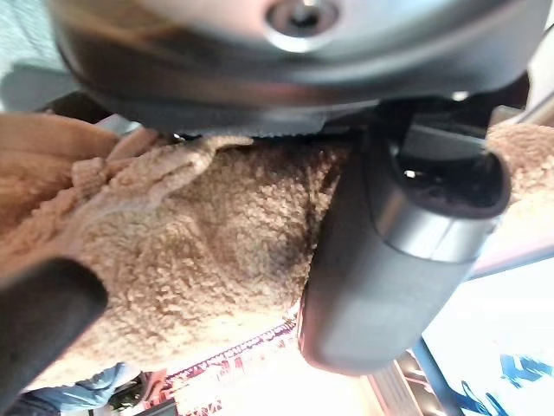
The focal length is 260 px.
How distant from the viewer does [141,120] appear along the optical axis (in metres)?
0.059

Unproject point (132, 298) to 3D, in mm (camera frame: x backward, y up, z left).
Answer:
(-77, -23, 47)

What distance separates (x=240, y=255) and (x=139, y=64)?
51mm

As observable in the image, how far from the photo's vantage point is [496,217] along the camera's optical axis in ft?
0.175

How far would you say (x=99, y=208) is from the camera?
0.262 feet

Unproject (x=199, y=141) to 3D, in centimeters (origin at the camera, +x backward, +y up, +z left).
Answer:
(-7.4, 2.2, 2.6)

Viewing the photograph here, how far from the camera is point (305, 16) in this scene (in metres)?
0.040

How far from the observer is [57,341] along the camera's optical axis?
0.226 ft

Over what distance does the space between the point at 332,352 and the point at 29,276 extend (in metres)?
0.088

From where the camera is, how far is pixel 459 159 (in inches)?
2.30

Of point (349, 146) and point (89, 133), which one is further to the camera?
point (89, 133)

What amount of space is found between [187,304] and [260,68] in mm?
65

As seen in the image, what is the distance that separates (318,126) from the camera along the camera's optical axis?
0.201 ft

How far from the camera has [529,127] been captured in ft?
0.289

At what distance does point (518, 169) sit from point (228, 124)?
85 millimetres

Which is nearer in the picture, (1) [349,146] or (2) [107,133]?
(1) [349,146]

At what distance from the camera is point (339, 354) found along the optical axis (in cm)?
8.2

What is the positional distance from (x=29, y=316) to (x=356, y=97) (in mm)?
92

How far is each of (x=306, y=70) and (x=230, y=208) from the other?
0.042m

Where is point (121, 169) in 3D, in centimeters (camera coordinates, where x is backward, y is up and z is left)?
(-8.3, 1.6, 5.4)
